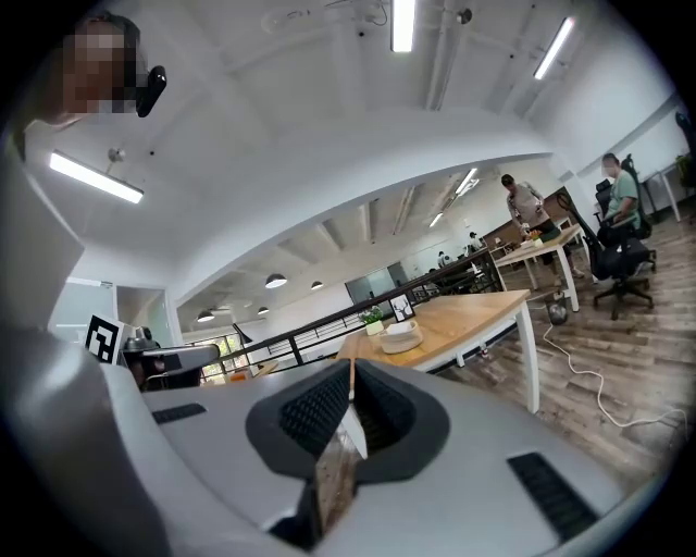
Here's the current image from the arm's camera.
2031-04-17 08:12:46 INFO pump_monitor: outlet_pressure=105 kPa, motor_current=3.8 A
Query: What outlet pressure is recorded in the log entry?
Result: 105 kPa
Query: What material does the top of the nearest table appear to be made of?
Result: Wood
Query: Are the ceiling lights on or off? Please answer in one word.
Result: On
Query: I want the depth gap: how far behind the spot at pixel (399,344) is the surface at (479,369)? Give it in m. A rough figure will do.
Result: 0.5 m.
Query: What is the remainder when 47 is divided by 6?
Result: The remainder is 5
Query: In this picture, how far from the camera is the surface at (360,354)? Give it in m. A rough figure will do.
Result: 0.8 m.
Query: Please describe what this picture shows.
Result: A wide-angle view past a grey and black gripper shows a bright office with wooden tables, a dark railing, and several people in the background.
